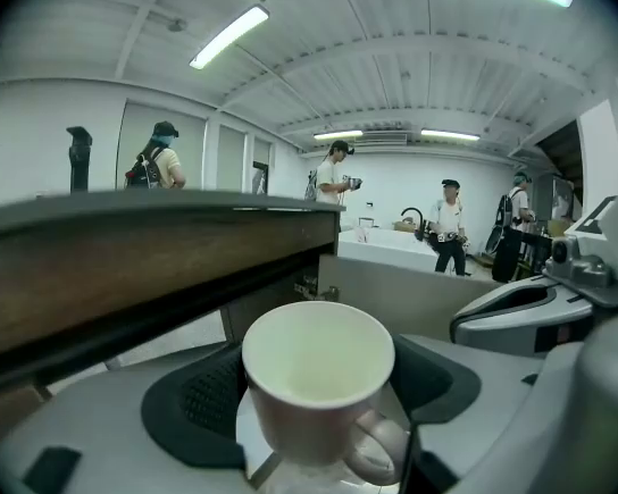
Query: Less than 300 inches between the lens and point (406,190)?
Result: yep
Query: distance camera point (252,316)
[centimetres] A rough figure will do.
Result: 50 centimetres
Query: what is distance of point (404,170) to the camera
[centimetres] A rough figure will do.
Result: 413 centimetres
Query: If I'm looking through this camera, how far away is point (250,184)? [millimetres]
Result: 3929 millimetres
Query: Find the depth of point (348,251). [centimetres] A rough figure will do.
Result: 110 centimetres
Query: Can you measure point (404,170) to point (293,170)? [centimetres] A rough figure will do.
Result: 330 centimetres
